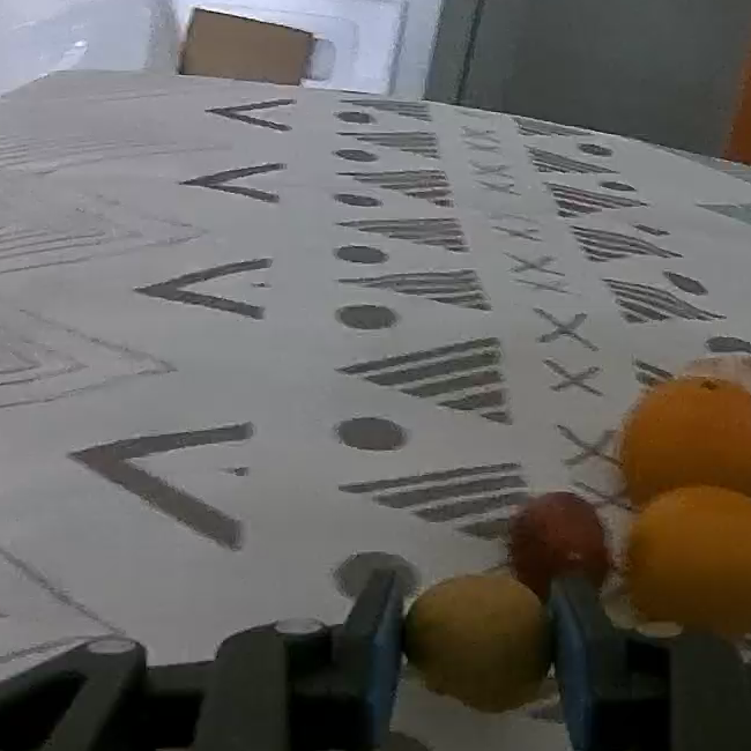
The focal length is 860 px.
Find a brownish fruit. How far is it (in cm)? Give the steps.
Position in the image: (558, 536)
Edges: (508, 553), (604, 534)
Span in the image = sqrt((604 - 508)^2 + (553 - 534)^2) = 98 px
Physical span ≈ 2.2 cm
Depth = focal length * physical span / span in the image = 860 * 2.2 / 98 = 19.3 cm
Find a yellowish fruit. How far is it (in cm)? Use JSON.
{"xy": [706, 552], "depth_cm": 18.4}
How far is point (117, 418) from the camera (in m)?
0.21
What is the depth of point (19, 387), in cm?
21.1
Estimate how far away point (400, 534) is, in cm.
20.4
